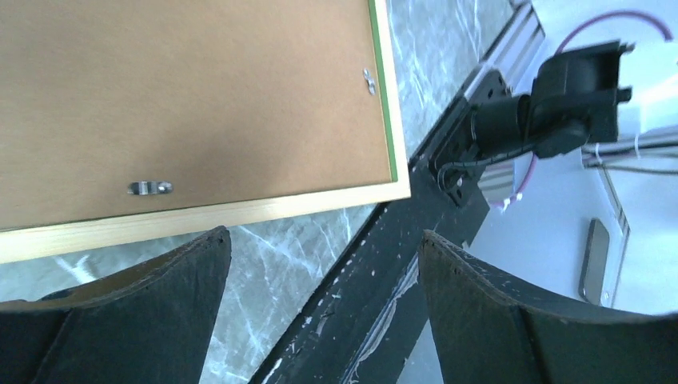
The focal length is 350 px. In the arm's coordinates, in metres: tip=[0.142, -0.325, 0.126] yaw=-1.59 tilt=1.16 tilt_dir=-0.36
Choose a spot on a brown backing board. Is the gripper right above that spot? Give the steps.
Brown backing board: at (203, 94)
Going straight down, the gripper lands at: (237, 238)
Error right in the image ≈ -0.030 m
Error up in the image ≈ 0.093 m
Image right, in the arm's axes = (cos(yaw), sin(yaw)) = (cos(-1.59), sin(-1.59)) = (-0.019, -1.000)
Image up, in the arm's axes = (-sin(yaw), cos(yaw)) = (1.000, -0.019)
Move = error right × image right + error up × image up = -0.030 × (-0.019, -1.000) + 0.093 × (1.000, -0.019) = (0.094, 0.028) m
Goal = tip + move = (0.142, -0.325) + (0.094, 0.028) = (0.236, -0.297) m
Distance to move = √(0.094² + 0.028²) = 0.098 m
Lined up (within 0.02 m)? 0.098 ≥ 0.02, so no
